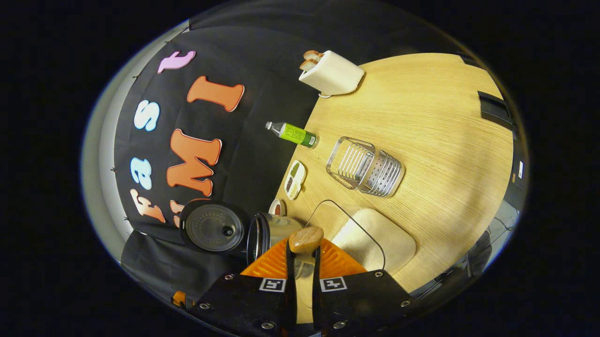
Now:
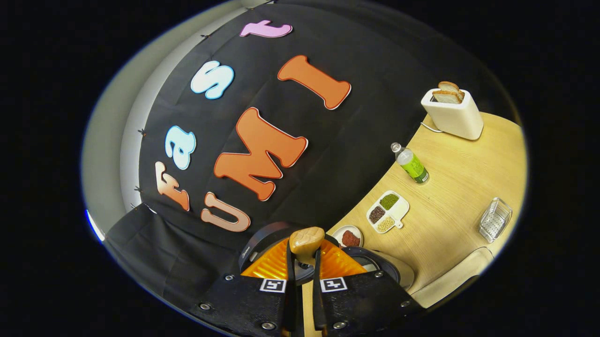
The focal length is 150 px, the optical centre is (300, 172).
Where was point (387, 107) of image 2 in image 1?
[279, 93]
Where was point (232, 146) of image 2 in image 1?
[173, 161]
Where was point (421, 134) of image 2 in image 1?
[318, 103]
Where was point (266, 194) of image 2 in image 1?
[208, 190]
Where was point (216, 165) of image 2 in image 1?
[168, 178]
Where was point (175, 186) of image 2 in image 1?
[149, 204]
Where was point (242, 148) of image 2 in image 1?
[179, 160]
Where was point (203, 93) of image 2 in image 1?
[144, 128]
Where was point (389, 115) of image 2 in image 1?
[282, 99]
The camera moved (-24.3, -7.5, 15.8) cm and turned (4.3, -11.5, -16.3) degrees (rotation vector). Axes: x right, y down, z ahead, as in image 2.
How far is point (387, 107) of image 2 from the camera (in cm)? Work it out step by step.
Same point in image 1: (279, 93)
Lens distortion: too large to triangulate
Depth by eye: about 54.2 cm
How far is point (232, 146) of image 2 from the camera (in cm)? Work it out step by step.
Same point in image 1: (173, 161)
Lens distortion: too large to triangulate
Depth by eye: about 59.3 cm
